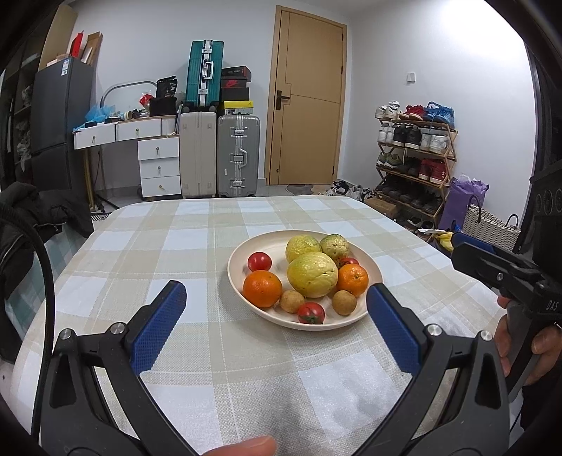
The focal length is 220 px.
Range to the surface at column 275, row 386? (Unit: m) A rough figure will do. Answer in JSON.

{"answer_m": 0.16}

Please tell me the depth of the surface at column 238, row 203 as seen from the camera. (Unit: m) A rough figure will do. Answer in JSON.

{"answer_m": 0.64}

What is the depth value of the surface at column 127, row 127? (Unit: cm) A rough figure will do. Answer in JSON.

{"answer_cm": 156}

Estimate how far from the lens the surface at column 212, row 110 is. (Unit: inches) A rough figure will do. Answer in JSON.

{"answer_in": 72}

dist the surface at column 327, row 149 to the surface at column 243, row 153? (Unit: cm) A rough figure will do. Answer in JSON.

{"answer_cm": 140}

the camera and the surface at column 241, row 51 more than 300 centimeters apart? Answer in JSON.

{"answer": false}

